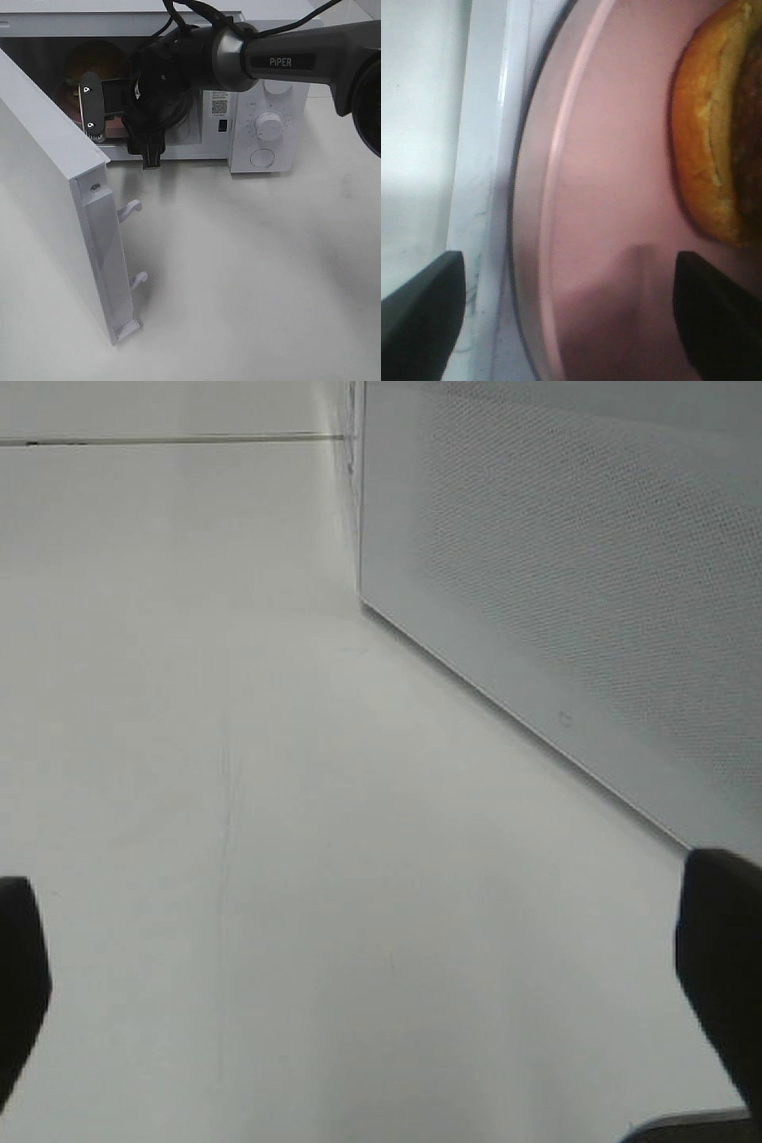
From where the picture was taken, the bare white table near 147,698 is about 491 mm away.
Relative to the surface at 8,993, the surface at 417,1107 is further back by 233 mm.
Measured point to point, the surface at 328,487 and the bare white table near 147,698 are 269 mm apart.
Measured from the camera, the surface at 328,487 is 651 mm away.
